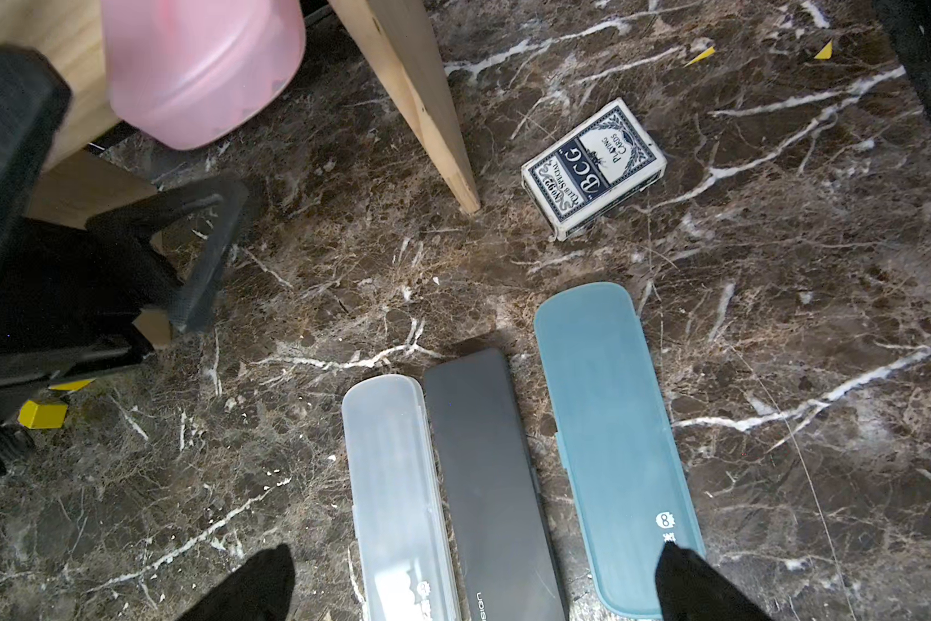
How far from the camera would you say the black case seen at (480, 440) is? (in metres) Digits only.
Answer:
0.293
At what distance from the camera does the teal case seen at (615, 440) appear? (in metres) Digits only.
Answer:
0.272
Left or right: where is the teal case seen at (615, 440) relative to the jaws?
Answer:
right
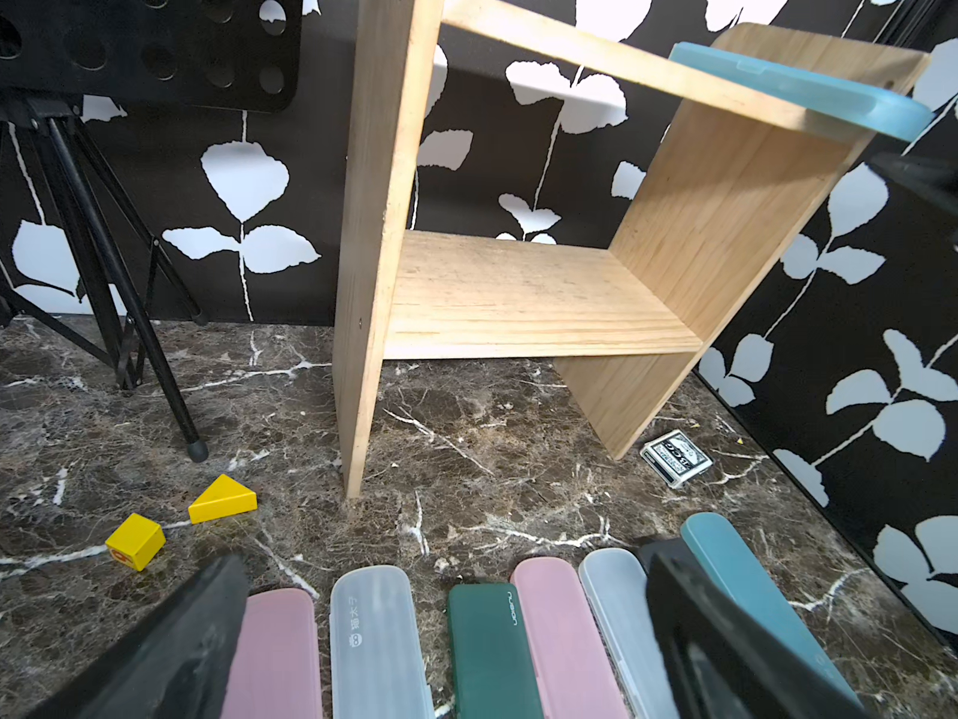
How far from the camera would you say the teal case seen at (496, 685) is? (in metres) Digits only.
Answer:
0.340
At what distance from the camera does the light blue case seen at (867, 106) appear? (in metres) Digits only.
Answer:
0.266
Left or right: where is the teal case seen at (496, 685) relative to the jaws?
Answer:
right
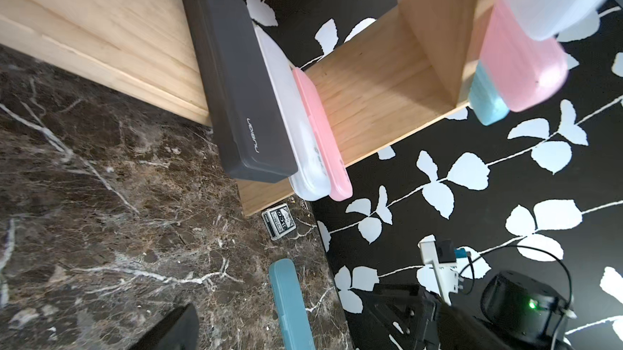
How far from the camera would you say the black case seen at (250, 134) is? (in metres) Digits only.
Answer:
0.177
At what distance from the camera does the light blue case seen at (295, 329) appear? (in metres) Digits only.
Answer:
0.467
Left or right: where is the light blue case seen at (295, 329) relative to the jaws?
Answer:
left
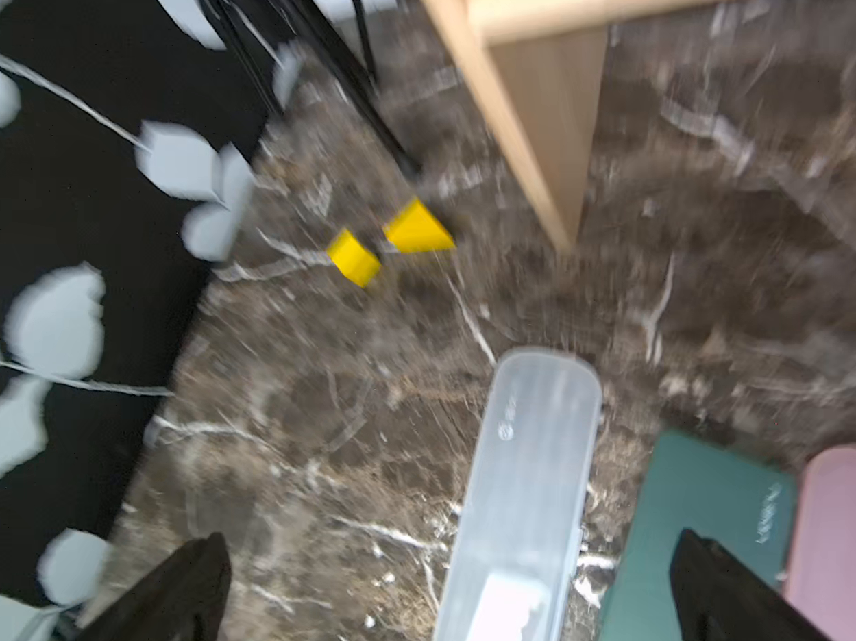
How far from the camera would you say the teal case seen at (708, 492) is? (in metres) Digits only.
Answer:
0.253
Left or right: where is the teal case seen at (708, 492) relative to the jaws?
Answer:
right
